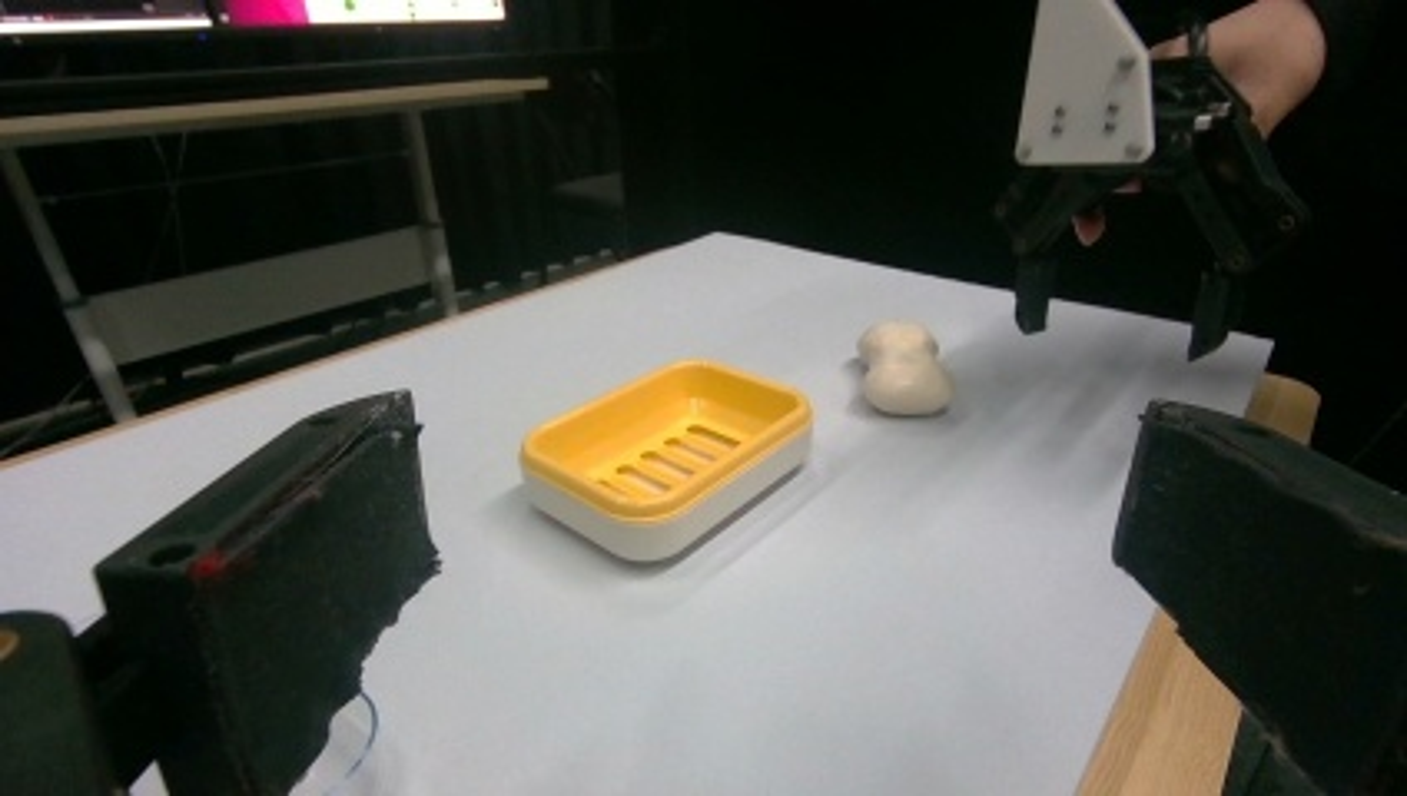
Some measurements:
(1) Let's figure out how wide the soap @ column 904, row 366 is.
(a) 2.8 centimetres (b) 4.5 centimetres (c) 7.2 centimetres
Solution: b
